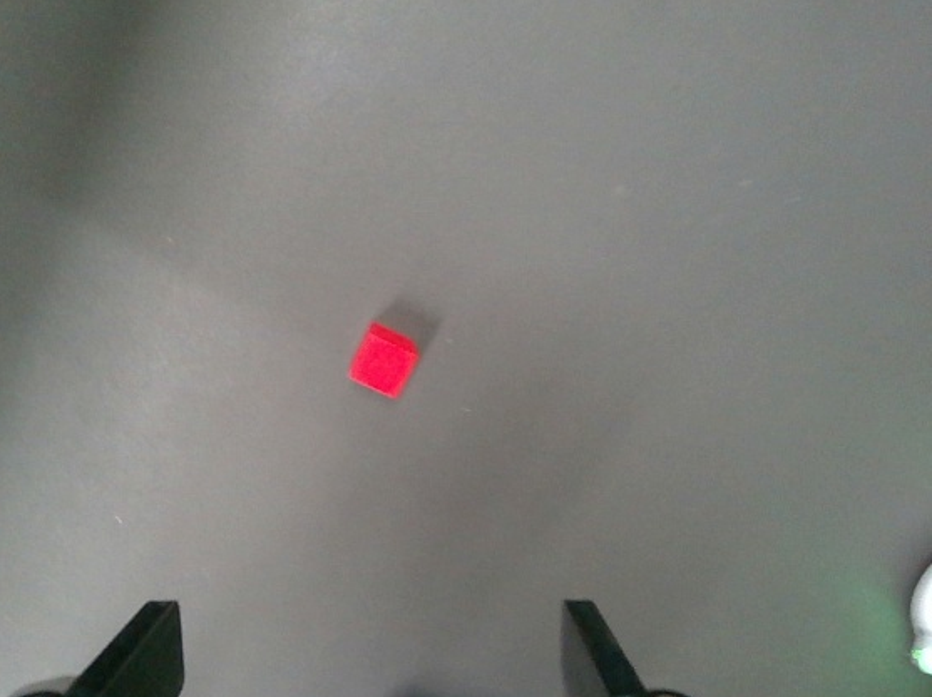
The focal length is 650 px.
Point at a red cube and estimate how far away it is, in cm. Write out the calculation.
Pixel: (384, 365)
Endpoints: (371, 388), (398, 333)
Span in the image = sqrt((398 - 371)^2 + (388 - 333)^2) = 61 px
True span: about 4.3 cm
Distance = focal length * true span / span in the image = 650 * 4.3 / 61 = 45.8 cm
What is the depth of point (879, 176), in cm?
43.8
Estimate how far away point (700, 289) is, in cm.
46.4
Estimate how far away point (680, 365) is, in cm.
48.5
